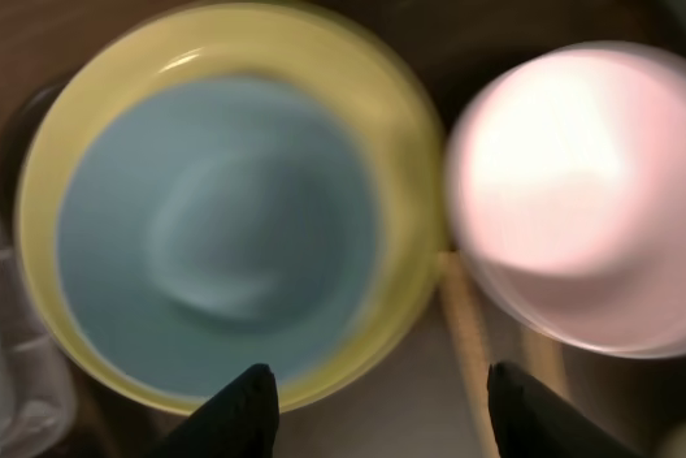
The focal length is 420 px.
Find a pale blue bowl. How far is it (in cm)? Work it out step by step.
Pixel: (221, 240)
Endpoints: (59, 266), (375, 206)
Apparent span = sqrt((375 - 59)^2 + (266 - 206)^2) = 322 px
Actual span: about 14.5 cm
Distance = focal length * actual span / apparent span = 420 * 14.5 / 322 = 18.9 cm
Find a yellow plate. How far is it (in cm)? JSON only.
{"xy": [290, 43], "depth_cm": 19.8}
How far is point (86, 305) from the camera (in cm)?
18.5
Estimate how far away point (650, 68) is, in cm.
16.7
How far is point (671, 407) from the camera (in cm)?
19.1
